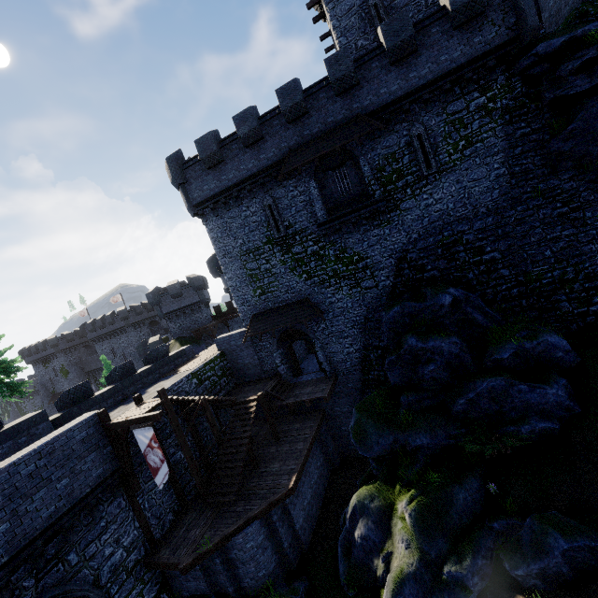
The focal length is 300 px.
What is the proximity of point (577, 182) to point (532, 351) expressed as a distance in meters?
8.34

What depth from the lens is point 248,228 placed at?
20.1 metres

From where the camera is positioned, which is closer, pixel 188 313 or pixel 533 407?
pixel 533 407

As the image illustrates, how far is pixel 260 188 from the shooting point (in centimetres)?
1927

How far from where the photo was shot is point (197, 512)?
15.2 meters

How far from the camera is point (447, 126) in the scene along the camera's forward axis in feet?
50.9

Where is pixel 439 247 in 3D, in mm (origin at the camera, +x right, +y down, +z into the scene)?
(7738, -2854, 16453)

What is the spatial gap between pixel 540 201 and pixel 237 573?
22520 millimetres

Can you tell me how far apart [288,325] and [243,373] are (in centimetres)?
547

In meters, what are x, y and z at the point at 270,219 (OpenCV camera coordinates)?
(-1.84, -5.16, 19.33)

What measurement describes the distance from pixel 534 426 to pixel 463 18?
59.6 ft

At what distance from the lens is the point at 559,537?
380 inches

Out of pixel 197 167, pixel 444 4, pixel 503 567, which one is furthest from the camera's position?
pixel 197 167

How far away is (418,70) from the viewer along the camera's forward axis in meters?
15.1

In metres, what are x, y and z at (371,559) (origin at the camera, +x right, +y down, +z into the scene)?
(3.07, 11.04, 12.68)

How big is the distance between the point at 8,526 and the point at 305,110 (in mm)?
21572

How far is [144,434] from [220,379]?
30.9 feet

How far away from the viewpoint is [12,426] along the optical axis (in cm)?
1312

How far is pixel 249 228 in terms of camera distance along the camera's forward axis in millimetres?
20078

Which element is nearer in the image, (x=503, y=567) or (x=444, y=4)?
(x=503, y=567)

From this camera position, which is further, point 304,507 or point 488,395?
point 304,507

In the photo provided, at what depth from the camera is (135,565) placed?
512 inches

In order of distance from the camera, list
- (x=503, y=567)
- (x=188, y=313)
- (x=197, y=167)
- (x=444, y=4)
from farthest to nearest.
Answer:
1. (x=188, y=313)
2. (x=197, y=167)
3. (x=444, y=4)
4. (x=503, y=567)
